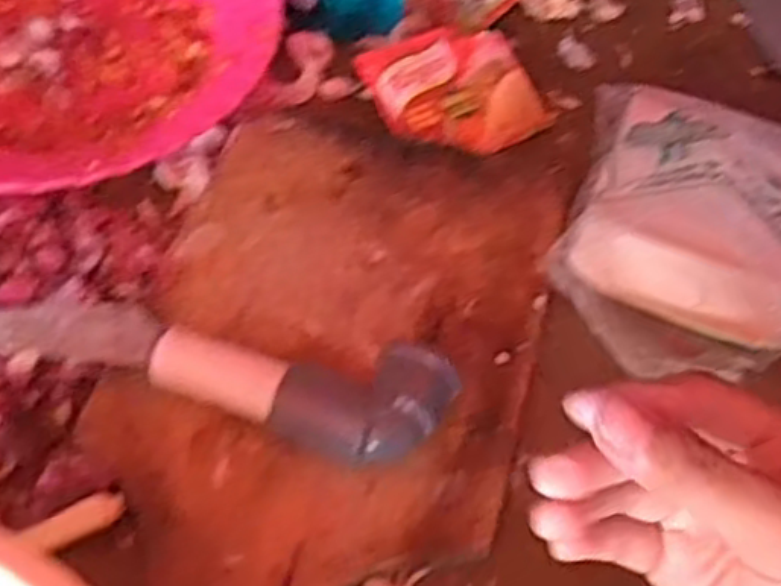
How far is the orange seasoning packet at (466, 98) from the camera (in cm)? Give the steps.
Edge pixels: (366, 91), (538, 91)
Real size ≈ 8.9 cm
Size in the image = 538 - 366 = 172 px
Focal length ≈ 990 px
Depth = focal length * real size / size in the image = 990 * 8.9 / 172 = 51.2 cm
